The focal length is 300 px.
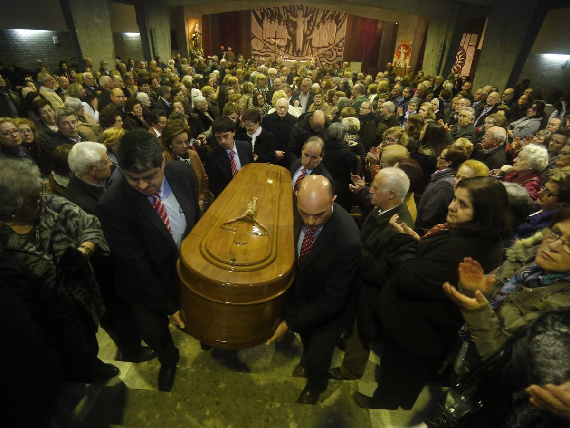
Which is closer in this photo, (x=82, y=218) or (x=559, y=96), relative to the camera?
(x=82, y=218)

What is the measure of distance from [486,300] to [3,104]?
7988 millimetres

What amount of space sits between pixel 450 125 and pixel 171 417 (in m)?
7.39

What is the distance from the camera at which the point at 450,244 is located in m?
1.69

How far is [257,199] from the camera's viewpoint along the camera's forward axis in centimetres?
252

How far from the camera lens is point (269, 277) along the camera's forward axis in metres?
1.67

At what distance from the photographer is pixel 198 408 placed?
1.89 m

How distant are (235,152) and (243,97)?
3.55 m

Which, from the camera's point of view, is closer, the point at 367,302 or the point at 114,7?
the point at 367,302

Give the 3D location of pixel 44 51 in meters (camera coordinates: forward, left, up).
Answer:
(12.77, 10.35, 6.99)

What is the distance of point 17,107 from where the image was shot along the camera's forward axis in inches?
261

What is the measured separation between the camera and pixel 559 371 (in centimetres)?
103

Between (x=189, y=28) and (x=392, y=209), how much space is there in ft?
77.3

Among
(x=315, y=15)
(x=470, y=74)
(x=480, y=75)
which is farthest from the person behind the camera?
(x=315, y=15)

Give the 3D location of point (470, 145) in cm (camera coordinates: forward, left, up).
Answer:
(316, -195, 72)

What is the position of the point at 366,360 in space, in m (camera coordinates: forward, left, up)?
(2.41, -0.66, -1.18)

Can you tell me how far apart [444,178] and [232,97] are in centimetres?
443

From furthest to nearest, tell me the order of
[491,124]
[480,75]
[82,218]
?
[480,75] > [491,124] > [82,218]

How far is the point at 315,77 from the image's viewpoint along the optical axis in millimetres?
12243

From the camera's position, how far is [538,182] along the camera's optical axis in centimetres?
314

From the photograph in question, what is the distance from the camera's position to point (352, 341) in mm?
2337

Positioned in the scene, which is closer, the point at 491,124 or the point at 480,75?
the point at 491,124

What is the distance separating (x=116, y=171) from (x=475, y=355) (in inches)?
111
